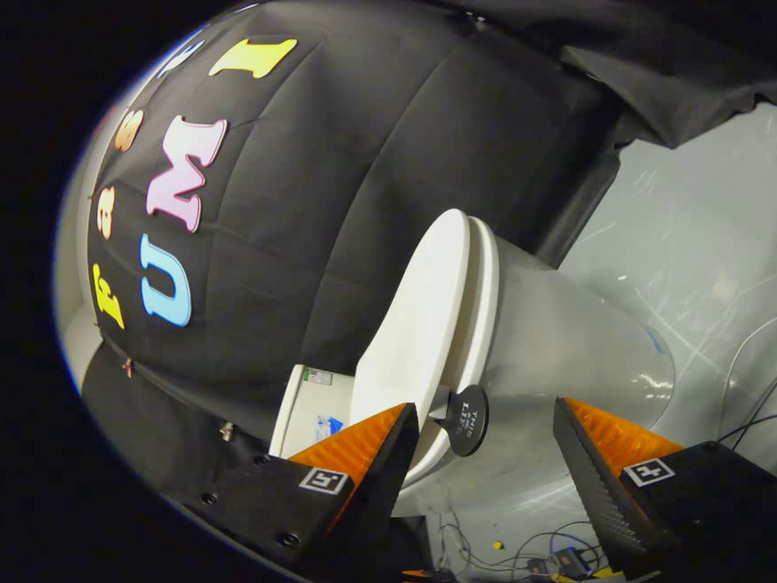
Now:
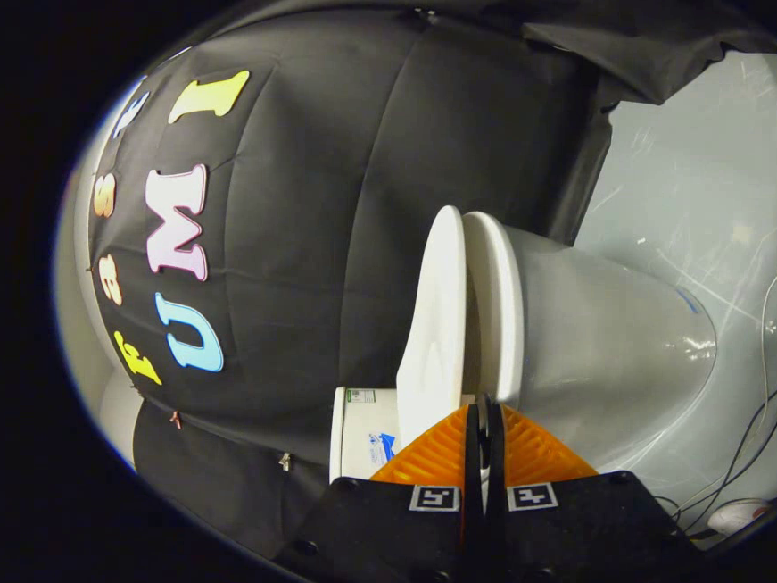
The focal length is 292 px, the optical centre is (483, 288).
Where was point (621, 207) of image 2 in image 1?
[609, 241]
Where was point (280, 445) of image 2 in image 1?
[225, 414]
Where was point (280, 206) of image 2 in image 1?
[286, 176]
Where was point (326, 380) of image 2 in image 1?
[286, 356]
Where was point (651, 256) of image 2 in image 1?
[628, 294]
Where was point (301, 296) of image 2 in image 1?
[281, 268]
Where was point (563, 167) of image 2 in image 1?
[564, 193]
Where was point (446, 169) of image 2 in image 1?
[452, 172]
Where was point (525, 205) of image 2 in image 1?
[520, 222]
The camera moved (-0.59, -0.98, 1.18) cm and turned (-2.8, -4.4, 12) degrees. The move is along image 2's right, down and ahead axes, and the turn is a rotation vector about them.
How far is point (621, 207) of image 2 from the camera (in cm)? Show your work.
Match in image 1: (609, 241)
Lens distortion: too large to triangulate
Depth: about 60.5 cm
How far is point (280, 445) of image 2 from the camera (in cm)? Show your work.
Match in image 1: (225, 414)
Lens distortion: too large to triangulate
Depth: about 85.8 cm
